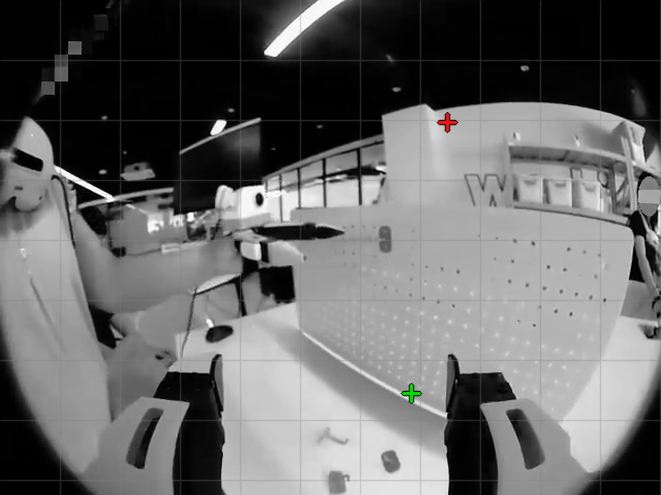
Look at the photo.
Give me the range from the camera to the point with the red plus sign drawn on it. about 2177 millimetres
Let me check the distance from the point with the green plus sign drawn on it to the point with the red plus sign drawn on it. about 3024 millimetres
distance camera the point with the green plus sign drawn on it about 349 millimetres
